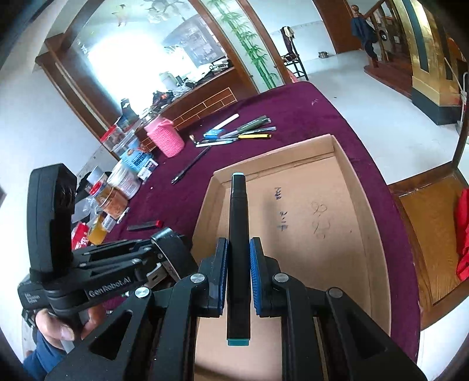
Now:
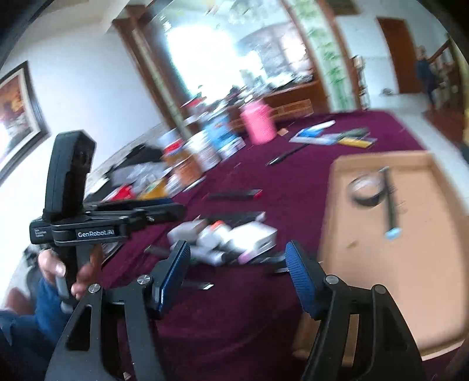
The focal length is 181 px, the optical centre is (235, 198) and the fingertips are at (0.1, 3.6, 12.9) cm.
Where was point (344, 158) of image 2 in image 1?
[222, 170]
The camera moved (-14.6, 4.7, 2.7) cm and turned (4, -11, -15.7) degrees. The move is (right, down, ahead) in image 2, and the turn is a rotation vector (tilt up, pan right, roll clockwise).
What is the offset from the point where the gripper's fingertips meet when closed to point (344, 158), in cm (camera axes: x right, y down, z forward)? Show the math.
Same point in image 1: (222, 170)
Lens distortion: too large to triangulate
Estimated depth ≈ 26.9 cm
Right of the camera ≈ 19.1 cm
Down from the camera ≈ -6.9 cm
From the fingertips = (right, down, depth) − fingertips = (19.1, -6.9, 26.9) − (0.1, 3.6, 12.9) = (19.0, -10.5, 14.0) cm
Between the fingers? no
